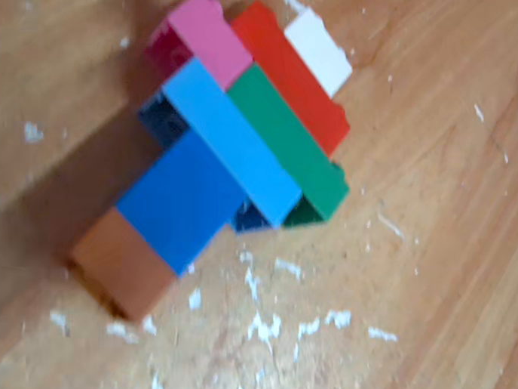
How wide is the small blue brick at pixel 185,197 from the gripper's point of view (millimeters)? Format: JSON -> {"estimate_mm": 37}
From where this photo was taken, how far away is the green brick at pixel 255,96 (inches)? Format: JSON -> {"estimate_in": 7.7}
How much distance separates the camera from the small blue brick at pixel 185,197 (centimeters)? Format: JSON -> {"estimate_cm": 17.7}
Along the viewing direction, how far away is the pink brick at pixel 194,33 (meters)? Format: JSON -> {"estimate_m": 0.188}
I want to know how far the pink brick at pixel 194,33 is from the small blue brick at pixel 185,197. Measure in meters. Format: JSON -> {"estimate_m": 0.058}
